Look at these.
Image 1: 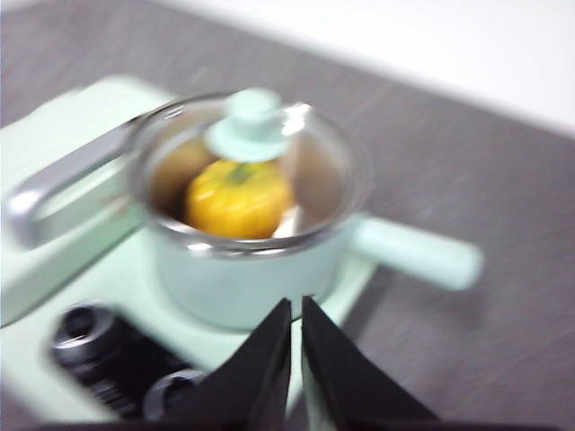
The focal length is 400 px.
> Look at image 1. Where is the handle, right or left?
Right.
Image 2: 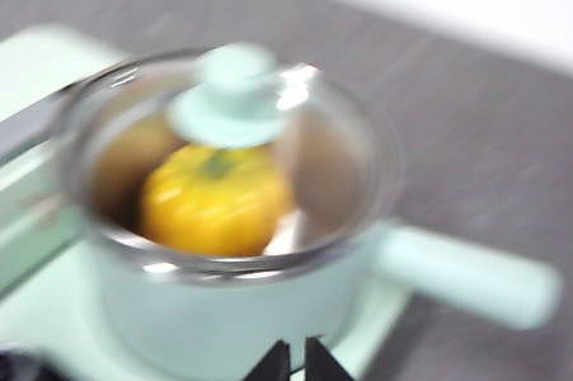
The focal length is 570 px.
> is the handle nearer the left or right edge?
Right.
